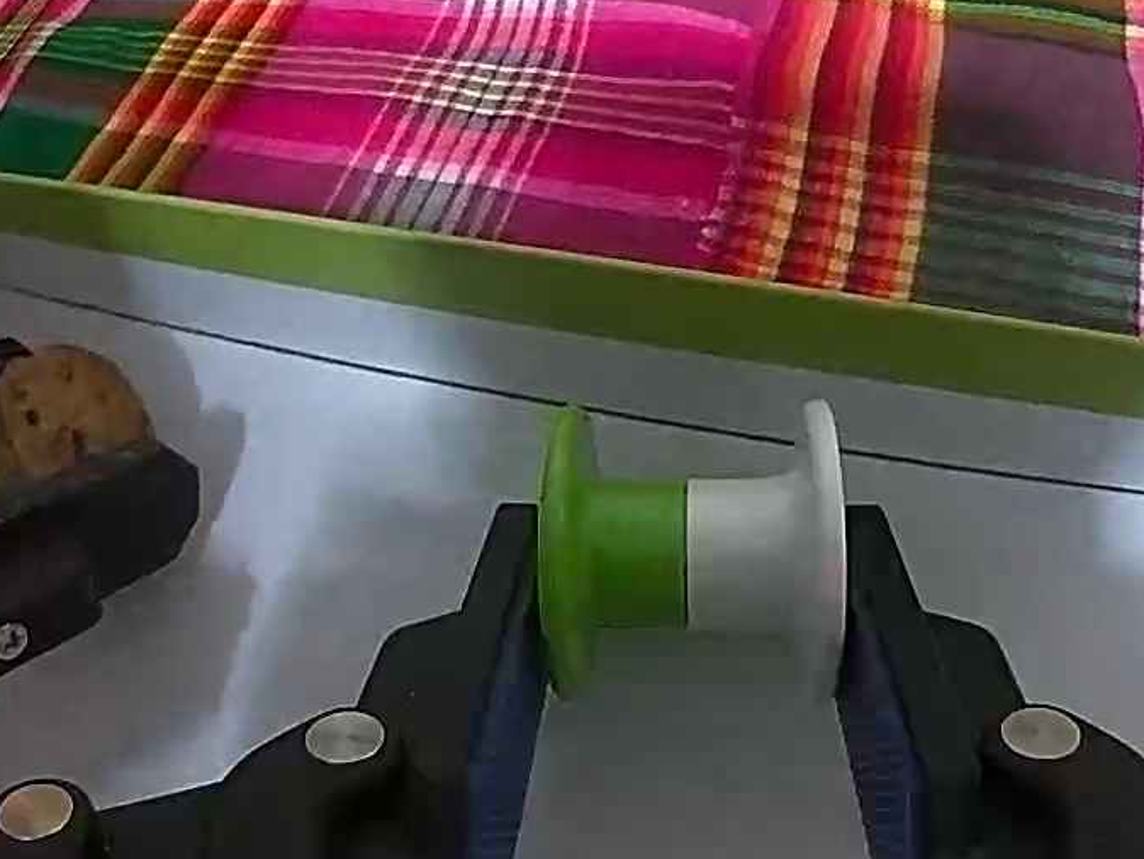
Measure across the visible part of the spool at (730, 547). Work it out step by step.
Actual size ≈ 3.0 cm
Edges: (536, 550), (844, 546)
Size in pixels = √((844 - 536)² + (550 - 546)²) = 308 px
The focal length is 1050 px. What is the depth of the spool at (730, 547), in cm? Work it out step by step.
Distance = focal length · actual size / size in pixels = 1050 · 3.0 / 308 = 10.2 cm
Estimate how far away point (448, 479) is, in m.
0.137
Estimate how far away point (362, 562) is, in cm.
13.1
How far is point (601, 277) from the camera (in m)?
0.117
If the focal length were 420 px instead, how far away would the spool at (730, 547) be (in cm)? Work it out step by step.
Distance = focal length · actual size / size in pixels = 420 · 3.0 / 308 = 4.1 cm
